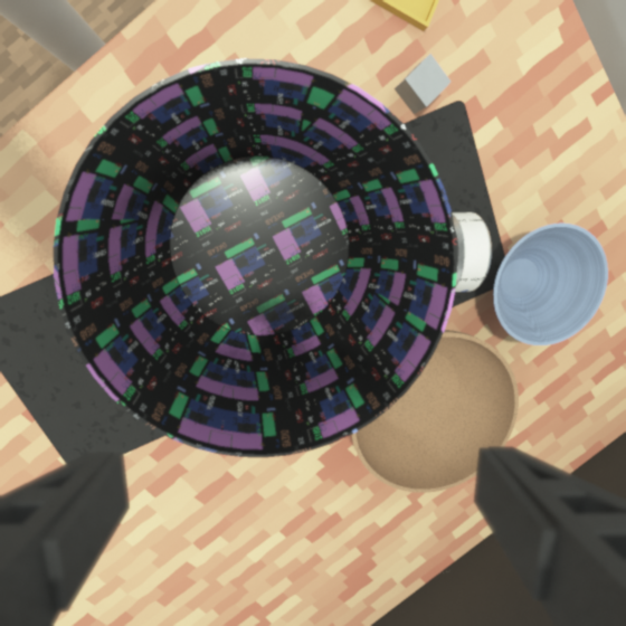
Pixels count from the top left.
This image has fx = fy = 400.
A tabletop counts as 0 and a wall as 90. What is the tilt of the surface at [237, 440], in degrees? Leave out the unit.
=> 90
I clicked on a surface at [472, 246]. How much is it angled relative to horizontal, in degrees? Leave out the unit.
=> 15
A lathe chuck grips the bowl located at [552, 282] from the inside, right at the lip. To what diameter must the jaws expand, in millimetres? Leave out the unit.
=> 131
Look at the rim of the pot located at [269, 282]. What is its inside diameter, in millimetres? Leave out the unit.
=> 247
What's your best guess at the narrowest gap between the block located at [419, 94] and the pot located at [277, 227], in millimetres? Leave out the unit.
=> 110
